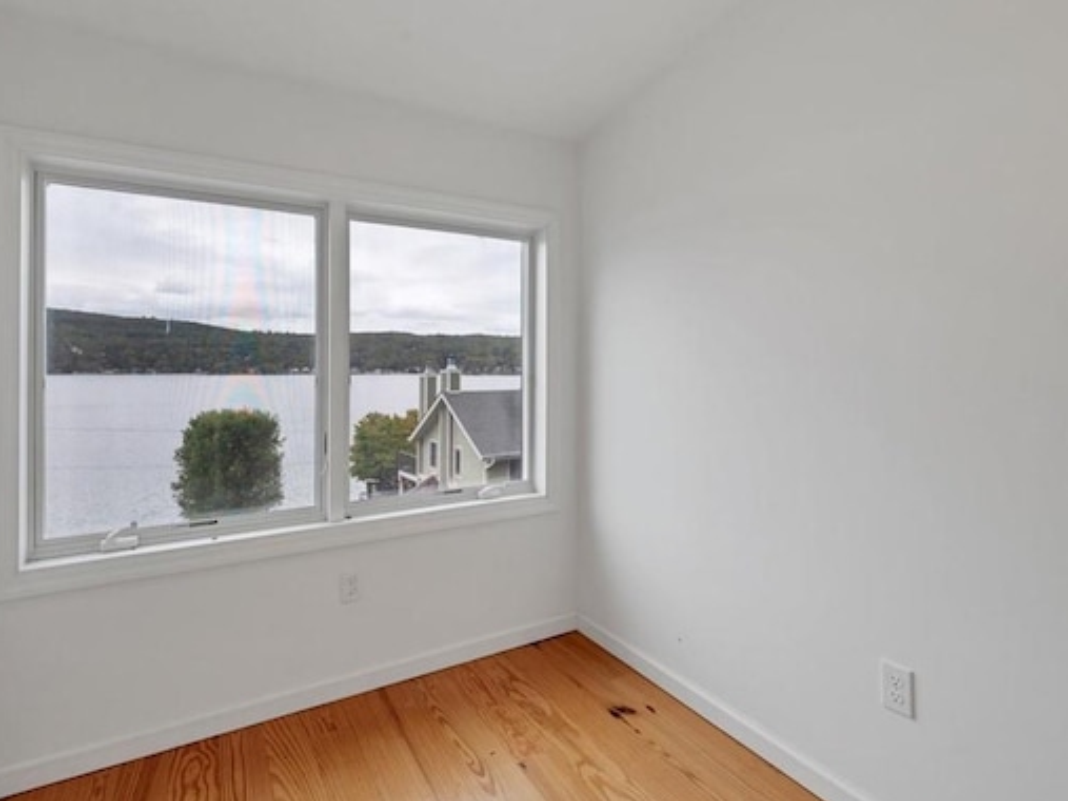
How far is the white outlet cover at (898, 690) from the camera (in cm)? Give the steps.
Edge pixels: (898, 664), (898, 715)
Physical span: about 13.7 cm
Span in pixels = 715 - 664 = 51 px
Focal length: about 590 px
Depth = focal length * physical span / span in pixels = 590 * 13.7 / 51 = 158.5 cm
